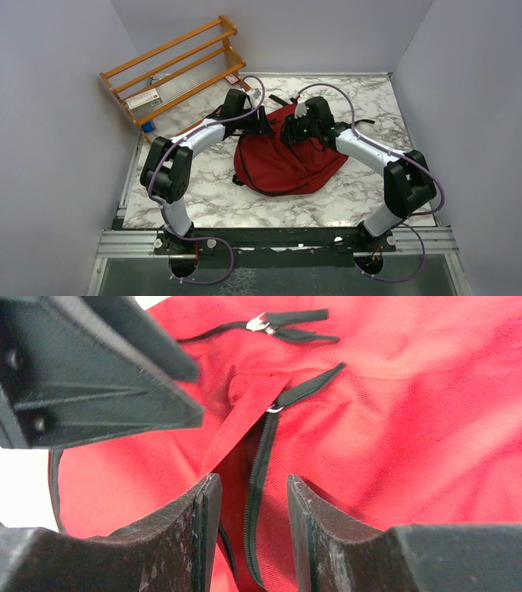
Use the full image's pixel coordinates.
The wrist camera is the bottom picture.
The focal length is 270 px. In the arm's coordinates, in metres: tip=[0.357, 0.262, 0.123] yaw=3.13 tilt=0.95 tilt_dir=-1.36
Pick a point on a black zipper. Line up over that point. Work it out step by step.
Black zipper: pixel (259, 462)
Going straight down, the gripper lands at: (261, 477)
Offset right in the image ≈ -0.001 m
Offset up in the image ≈ 0.009 m
Image right, in the arm's axes = (cos(yaw), sin(yaw)) = (cos(3.13), sin(3.13)) = (-1.000, 0.012)
Image up, in the arm's axes = (-sin(yaw), cos(yaw)) = (-0.012, -1.000)
Move = offset right × image right + offset up × image up = -0.001 × (-1.000, 0.012) + 0.009 × (-0.012, -1.000) = (0.001, -0.009) m
New position = tip + move = (0.357, 0.262) + (0.001, -0.009) = (0.358, 0.253) m
Distance to move = √(0.001² + (-0.009)²) = 0.009 m
Lined up to begin with (within 0.02 m)? 0.009 < 0.02, so yes
